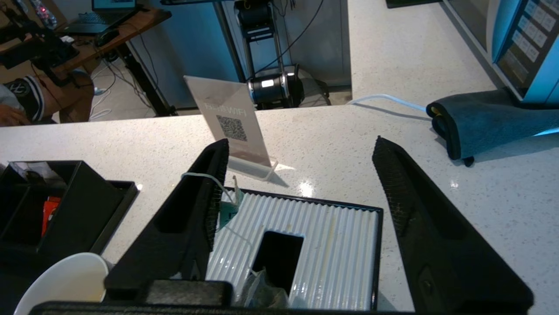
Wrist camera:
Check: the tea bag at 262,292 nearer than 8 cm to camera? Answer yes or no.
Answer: no
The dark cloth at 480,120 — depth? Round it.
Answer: 37 cm
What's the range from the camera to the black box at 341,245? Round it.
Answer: 19 cm
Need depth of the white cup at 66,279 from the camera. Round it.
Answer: 29 cm
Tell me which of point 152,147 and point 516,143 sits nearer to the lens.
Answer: point 516,143
